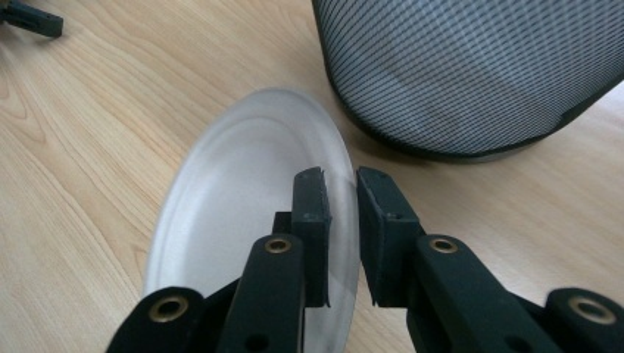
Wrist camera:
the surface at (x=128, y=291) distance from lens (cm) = 21
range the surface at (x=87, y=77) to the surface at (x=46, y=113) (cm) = 5
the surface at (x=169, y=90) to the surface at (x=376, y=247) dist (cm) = 26
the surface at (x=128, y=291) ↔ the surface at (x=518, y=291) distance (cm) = 24
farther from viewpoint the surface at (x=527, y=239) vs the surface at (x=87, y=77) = surface at (x=87, y=77)
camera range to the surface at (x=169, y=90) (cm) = 28
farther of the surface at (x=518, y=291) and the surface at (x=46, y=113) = surface at (x=46, y=113)
